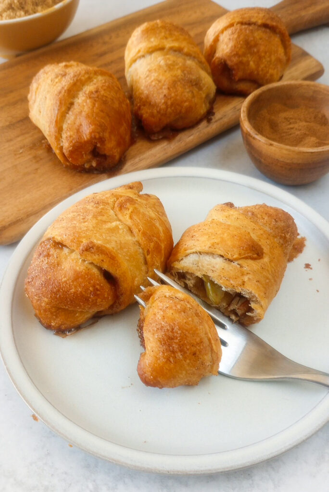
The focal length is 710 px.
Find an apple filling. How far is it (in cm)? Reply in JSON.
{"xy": [217, 295], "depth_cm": 41.0}
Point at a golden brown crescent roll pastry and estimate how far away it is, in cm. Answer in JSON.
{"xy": [97, 255], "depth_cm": 38.9}
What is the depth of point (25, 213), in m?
0.484
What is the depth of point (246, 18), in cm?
54.1
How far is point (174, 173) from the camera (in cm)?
48.9
